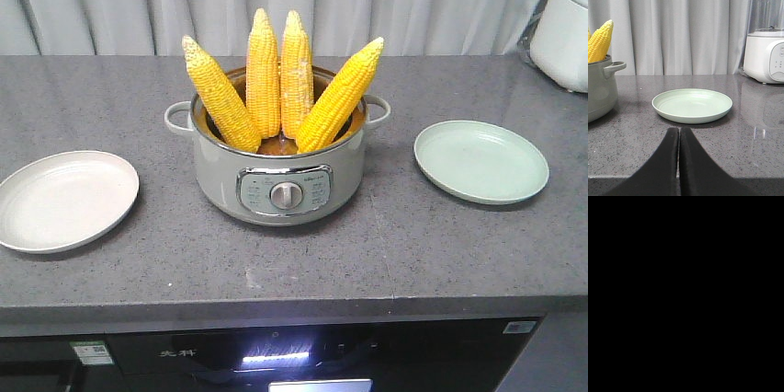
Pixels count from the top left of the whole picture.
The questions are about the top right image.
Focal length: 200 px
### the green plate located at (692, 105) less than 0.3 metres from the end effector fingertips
nope

